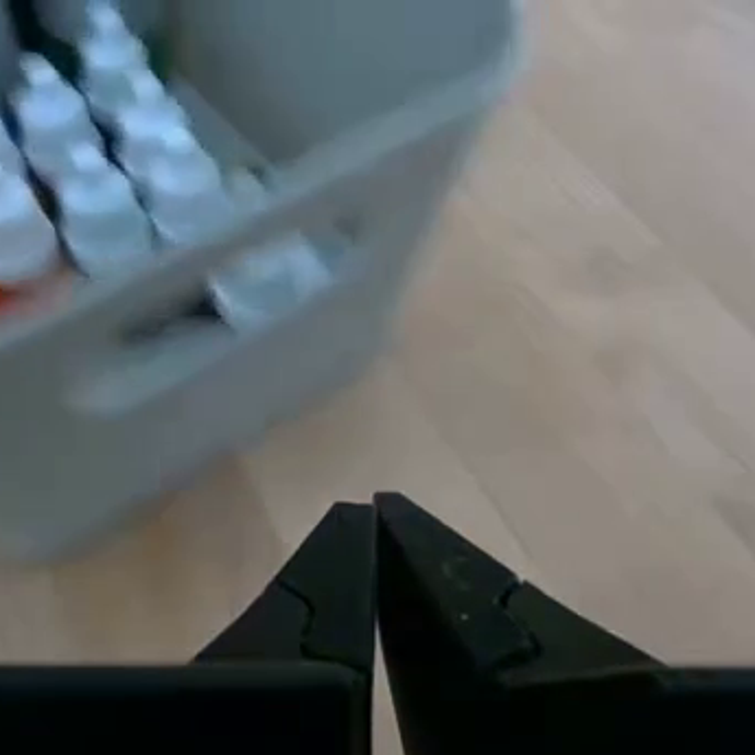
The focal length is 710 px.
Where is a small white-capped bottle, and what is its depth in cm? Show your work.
Location: (108, 230)
Opposite edges: (63, 228), (135, 192)
Size in pixels = √((135 − 63)² + (228 − 192)²) = 80 px
Physical size ≈ 1.7 cm
Depth = focal length × physical size ÷ size in pixels = 710 × 1.7 ÷ 80 = 15.1 cm
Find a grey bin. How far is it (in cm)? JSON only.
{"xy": [296, 62], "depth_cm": 17.3}
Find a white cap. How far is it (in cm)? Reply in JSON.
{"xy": [53, 123], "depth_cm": 15.5}
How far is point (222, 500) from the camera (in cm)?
15.5
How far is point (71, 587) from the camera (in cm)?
14.4
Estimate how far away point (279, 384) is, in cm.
14.9
